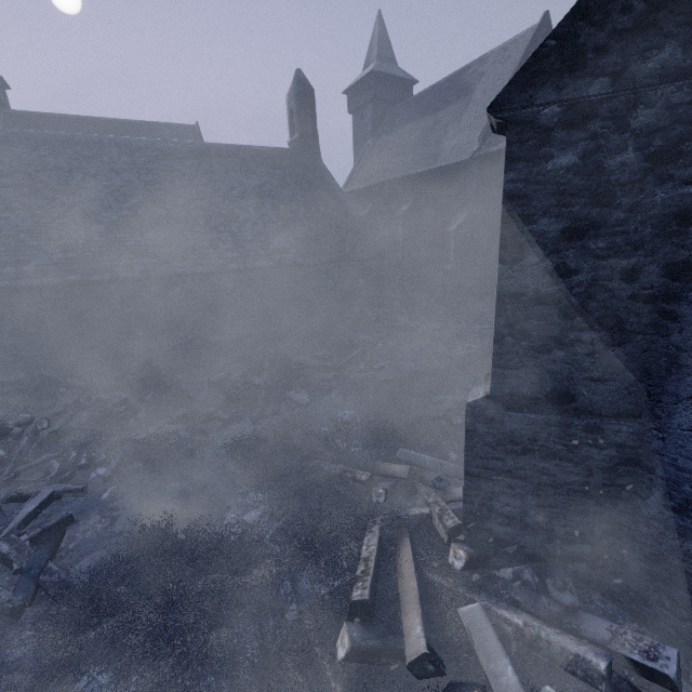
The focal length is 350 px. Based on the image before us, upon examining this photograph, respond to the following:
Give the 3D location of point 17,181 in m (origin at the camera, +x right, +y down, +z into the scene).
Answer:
(-13.10, -6.58, 13.81)

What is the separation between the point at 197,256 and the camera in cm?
1435

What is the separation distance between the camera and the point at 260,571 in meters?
4.20

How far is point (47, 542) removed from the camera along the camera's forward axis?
4613mm

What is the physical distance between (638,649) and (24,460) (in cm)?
917

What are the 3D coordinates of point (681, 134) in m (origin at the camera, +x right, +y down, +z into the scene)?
(2.23, -1.40, 2.30)

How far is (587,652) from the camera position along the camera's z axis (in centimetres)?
280

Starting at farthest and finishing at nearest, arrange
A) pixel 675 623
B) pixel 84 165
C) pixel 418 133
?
pixel 418 133 → pixel 84 165 → pixel 675 623

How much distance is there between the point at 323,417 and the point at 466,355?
16.7 feet

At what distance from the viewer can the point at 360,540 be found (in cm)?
446

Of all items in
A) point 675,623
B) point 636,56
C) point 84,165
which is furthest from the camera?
point 84,165

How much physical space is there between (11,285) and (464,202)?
62.1ft

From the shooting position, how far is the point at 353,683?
2.89 meters

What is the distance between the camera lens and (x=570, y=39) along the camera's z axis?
92.7 inches

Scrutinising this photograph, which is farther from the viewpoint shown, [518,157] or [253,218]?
[253,218]

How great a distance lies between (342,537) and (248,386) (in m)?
4.99

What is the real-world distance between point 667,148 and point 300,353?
10.0m

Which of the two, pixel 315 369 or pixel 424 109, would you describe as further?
pixel 424 109

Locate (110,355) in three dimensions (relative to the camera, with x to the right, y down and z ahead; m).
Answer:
(-7.82, 0.31, 11.51)

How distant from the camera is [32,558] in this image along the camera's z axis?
4387 millimetres

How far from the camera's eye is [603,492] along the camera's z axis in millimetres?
3137

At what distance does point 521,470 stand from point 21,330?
1552 centimetres

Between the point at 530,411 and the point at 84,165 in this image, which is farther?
the point at 84,165
